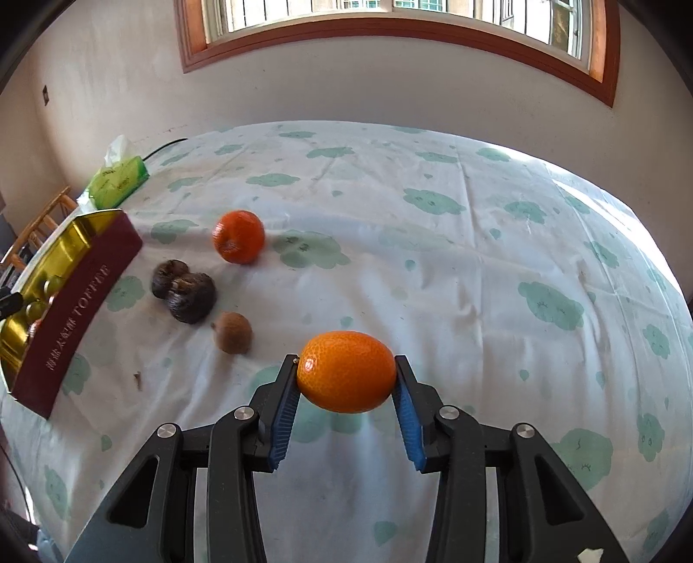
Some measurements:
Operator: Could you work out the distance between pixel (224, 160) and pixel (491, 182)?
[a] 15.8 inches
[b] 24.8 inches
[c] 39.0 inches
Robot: [a] 15.8 inches
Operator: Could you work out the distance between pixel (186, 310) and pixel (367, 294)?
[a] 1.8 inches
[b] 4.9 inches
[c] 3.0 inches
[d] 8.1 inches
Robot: [b] 4.9 inches
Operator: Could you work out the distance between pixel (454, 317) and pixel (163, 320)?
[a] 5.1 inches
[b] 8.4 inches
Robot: [b] 8.4 inches
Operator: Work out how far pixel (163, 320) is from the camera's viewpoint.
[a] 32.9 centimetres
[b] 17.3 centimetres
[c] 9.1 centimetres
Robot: [b] 17.3 centimetres
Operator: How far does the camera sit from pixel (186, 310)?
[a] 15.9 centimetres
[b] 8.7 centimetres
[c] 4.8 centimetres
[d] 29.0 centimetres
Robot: [a] 15.9 centimetres
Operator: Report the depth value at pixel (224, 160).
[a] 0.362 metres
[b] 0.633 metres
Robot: [a] 0.362 metres
